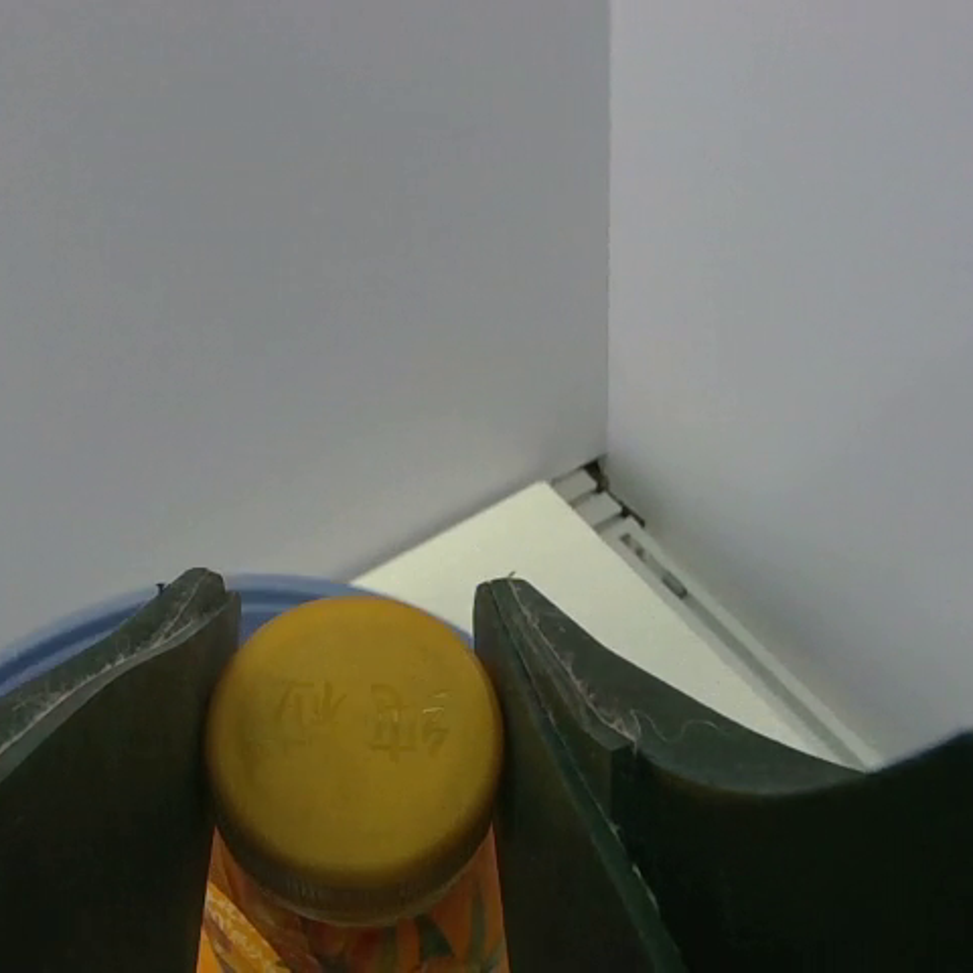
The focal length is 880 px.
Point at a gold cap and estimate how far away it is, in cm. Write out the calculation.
Position in the image: (351, 720)
Edge pixels: (335, 921), (368, 597)
Apparent span = sqrt((368 - 335)^2 + (921 - 597)^2) = 326 px
Physical span ≈ 3.8 cm
Distance = focal length * physical span / apparent span = 880 * 3.8 / 326 = 10.3 cm
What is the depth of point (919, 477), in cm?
40.6
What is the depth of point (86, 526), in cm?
50.1
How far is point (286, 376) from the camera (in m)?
0.502
